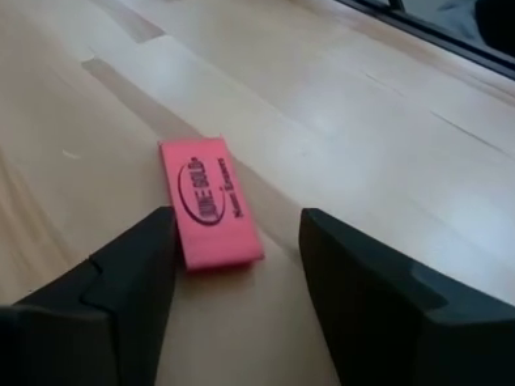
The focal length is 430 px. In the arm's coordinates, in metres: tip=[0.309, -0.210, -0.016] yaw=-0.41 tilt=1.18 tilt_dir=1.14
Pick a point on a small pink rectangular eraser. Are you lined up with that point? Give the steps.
Small pink rectangular eraser: at (209, 202)
Where the gripper would land if it went straight down: (240, 228)
Gap right in the image: about -0.009 m
Gap up in the image: about 0.007 m
Image right, in the arm's axes = (cos(yaw), sin(yaw)) = (cos(-0.41), sin(-0.41)) = (0.917, -0.399)
Image up, in the arm's axes = (-sin(yaw), cos(yaw)) = (0.399, 0.917)
Move = gap right * image right + gap up * image up = -0.009 * (0.917, -0.399) + 0.007 * (0.399, 0.917) = (-0.005, 0.010) m
Target = tip + move = (0.309, -0.210) + (-0.005, 0.010) = (0.304, -0.200) m
Distance to move = sqrt((-0.005)^2 + 0.010^2) = 0.011 m
Lined up (within 0.02 m)? 0.011 < 0.02, so yes
